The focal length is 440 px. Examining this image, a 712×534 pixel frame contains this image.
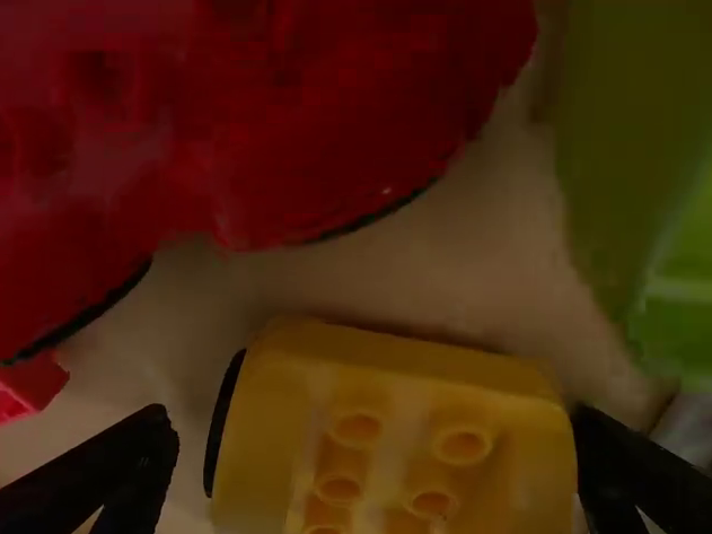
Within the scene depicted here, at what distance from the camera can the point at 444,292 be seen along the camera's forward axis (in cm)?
8.0

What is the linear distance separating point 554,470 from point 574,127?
53 mm

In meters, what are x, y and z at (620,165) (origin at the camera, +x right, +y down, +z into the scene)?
(0.037, -0.014, 0.061)

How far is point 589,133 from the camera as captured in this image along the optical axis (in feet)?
0.199

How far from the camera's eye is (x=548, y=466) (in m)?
0.068

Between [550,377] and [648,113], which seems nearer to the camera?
[648,113]

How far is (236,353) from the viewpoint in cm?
8.2

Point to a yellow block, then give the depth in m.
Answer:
(396, 448), 0.070 m

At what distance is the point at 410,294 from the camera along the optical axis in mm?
80

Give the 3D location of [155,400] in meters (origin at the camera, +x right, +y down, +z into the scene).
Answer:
(-0.046, 0.030, 0.101)

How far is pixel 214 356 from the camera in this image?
0.300ft

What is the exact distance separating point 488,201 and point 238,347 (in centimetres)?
5.6

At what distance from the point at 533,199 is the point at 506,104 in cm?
1.6

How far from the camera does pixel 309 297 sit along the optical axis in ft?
0.268

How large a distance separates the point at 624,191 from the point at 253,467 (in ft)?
0.231

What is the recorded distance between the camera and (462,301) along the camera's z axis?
0.265 ft

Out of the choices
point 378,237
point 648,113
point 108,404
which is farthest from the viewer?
point 108,404
